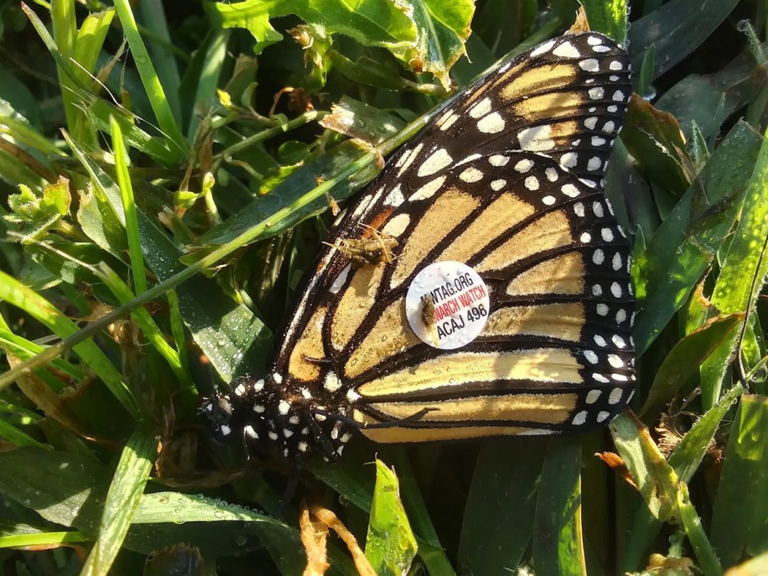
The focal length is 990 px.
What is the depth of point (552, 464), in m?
0.099
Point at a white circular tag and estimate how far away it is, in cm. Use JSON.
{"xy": [447, 305], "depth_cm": 10.0}
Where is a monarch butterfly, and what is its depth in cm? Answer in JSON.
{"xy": [465, 278], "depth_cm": 10.1}
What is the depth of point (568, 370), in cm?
10.1
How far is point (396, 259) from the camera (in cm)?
10.1
